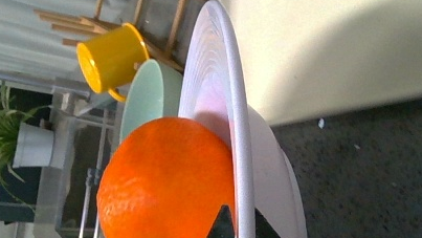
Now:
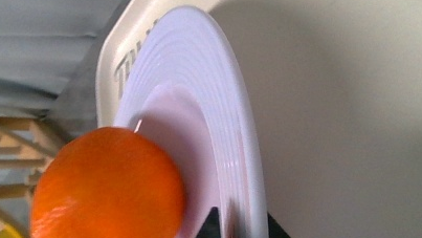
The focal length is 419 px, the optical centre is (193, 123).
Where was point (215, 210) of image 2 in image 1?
on the gripper
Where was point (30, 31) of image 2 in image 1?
out of view
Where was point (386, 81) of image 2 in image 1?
out of view
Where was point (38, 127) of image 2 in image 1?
out of view
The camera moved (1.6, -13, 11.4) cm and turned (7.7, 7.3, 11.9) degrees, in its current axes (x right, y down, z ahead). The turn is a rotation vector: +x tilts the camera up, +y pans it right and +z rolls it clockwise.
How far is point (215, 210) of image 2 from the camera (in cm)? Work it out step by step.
Match in image 1: it moves with the camera, so can't triangulate
Estimated depth ≈ 9.6 cm
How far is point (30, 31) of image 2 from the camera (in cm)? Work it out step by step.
Match in image 1: out of view, so can't triangulate
Estimated depth ≈ 35.2 cm
